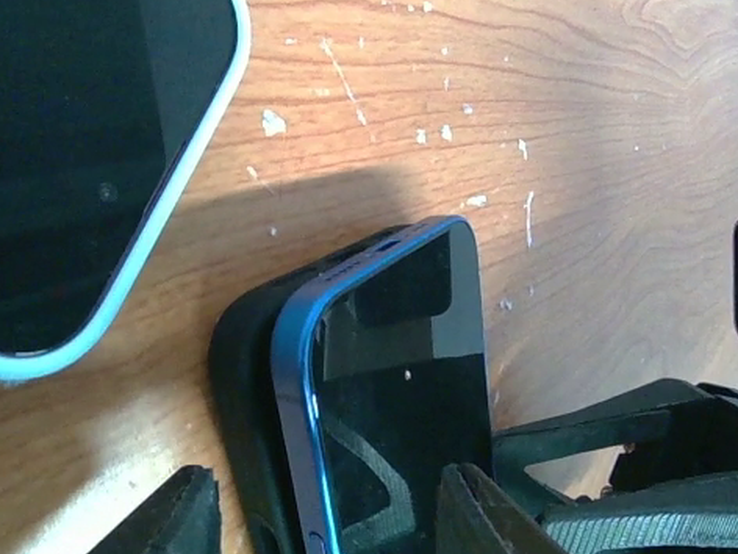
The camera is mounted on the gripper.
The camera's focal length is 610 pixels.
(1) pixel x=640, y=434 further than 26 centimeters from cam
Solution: No.
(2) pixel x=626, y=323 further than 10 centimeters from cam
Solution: Yes.
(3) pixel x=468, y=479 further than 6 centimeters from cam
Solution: Yes.
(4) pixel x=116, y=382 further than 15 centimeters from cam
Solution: No.
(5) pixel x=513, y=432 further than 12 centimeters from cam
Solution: Yes.
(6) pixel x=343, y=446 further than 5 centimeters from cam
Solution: Yes.
